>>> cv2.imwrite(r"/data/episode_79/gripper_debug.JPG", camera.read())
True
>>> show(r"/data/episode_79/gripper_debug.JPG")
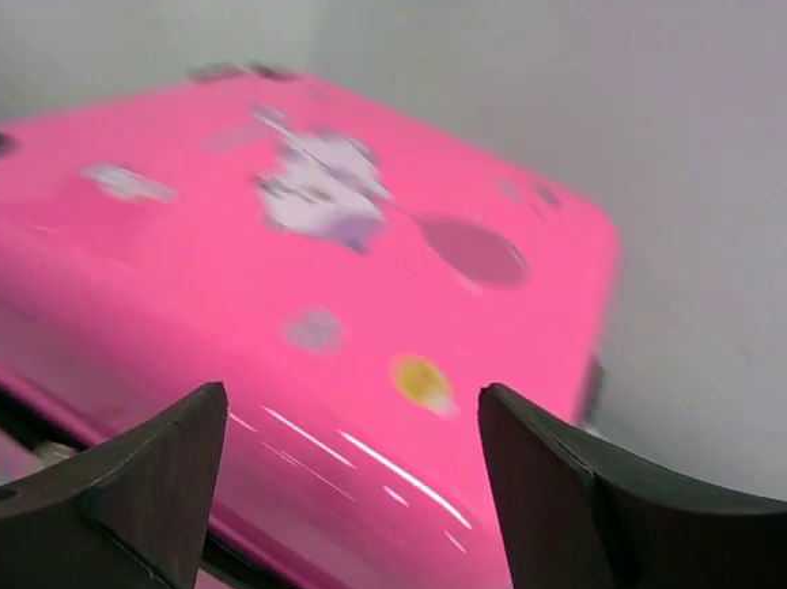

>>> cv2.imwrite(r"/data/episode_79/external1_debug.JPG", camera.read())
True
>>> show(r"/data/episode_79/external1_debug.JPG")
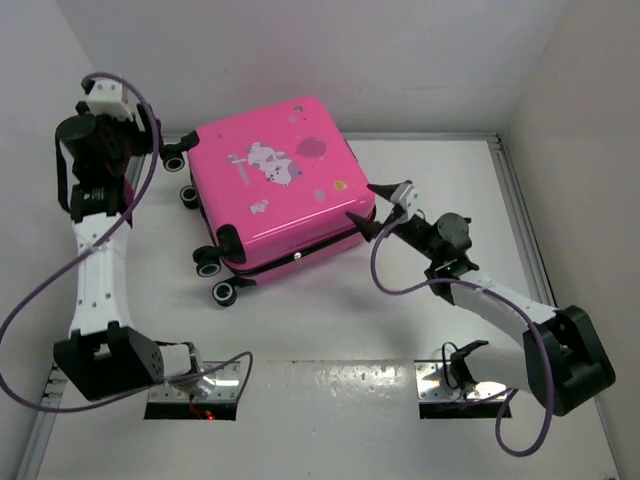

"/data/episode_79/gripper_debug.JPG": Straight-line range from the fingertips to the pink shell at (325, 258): 156 millimeters.
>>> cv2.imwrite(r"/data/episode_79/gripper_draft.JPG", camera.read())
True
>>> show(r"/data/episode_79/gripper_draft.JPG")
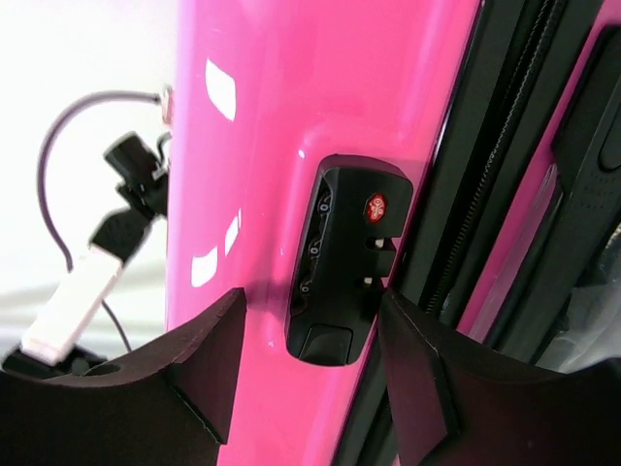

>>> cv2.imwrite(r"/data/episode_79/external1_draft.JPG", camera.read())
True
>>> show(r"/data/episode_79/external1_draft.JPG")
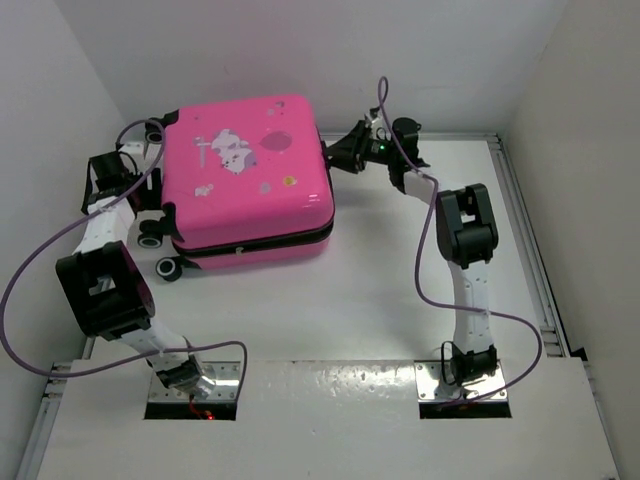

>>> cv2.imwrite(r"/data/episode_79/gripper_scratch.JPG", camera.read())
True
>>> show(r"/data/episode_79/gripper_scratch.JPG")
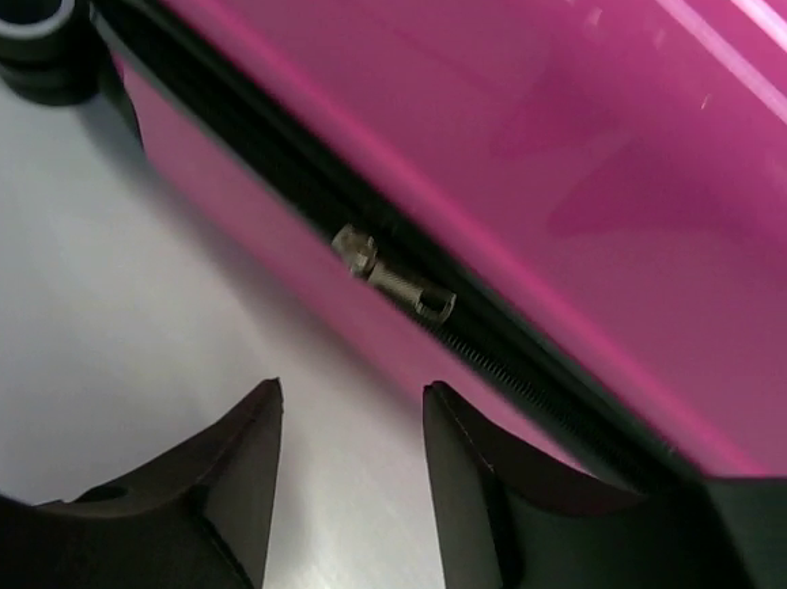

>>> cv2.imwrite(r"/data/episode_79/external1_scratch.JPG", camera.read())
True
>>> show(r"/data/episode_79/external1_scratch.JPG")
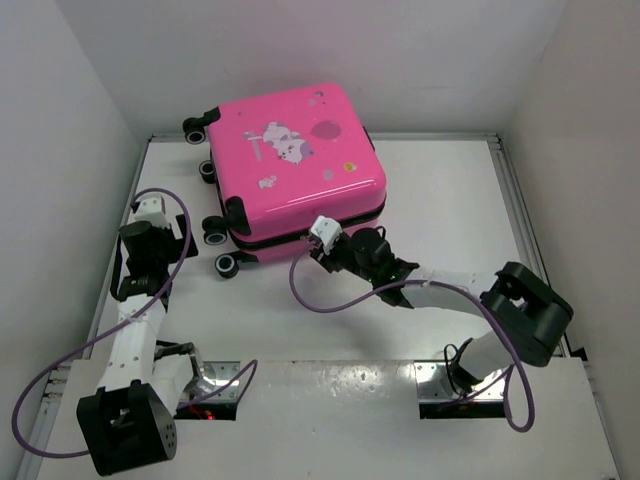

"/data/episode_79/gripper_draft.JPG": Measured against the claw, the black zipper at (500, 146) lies right.
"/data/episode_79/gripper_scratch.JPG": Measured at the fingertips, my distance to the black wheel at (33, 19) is 246 millimeters.
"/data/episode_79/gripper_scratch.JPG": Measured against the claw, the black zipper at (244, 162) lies left.
